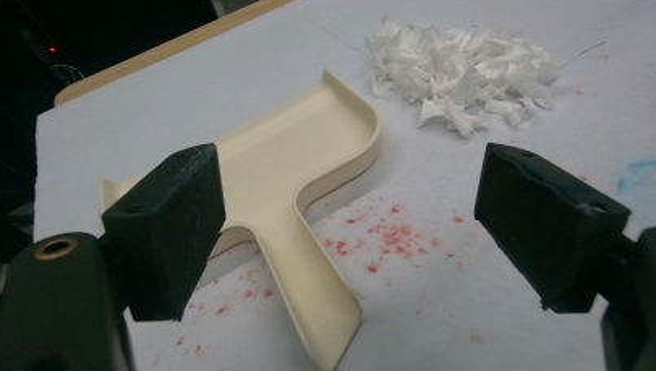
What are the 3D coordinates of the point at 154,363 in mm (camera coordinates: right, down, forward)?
(-80, 83, 162)

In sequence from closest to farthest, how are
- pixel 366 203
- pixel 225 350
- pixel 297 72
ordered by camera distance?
pixel 225 350, pixel 366 203, pixel 297 72

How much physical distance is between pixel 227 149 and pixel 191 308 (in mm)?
117

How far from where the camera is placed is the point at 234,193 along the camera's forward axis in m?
0.223

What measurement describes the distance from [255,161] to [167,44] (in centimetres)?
30.7

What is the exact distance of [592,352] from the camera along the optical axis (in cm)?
13.0

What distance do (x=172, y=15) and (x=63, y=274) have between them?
5.875 feet

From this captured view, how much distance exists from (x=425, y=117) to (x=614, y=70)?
0.129 meters

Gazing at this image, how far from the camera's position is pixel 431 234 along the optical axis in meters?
0.176

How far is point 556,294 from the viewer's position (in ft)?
0.255

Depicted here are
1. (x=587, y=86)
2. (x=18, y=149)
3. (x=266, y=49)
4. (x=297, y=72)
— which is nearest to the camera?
(x=587, y=86)

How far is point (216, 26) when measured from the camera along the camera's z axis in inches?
17.73

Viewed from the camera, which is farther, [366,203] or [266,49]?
[266,49]

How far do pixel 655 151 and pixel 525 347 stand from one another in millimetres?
131

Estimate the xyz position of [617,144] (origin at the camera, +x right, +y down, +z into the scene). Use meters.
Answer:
(0.157, -0.022, 0.187)

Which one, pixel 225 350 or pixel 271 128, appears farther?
pixel 271 128

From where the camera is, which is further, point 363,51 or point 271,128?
point 363,51

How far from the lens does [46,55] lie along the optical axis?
1.472 metres

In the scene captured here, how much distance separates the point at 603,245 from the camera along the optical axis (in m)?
0.071

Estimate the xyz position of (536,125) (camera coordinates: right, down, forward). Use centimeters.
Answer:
(12.5, -3.6, 20.8)

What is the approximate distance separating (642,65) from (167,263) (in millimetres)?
293

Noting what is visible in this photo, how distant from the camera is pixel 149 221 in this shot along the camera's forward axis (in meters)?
0.068

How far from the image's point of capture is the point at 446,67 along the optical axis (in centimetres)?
23.4
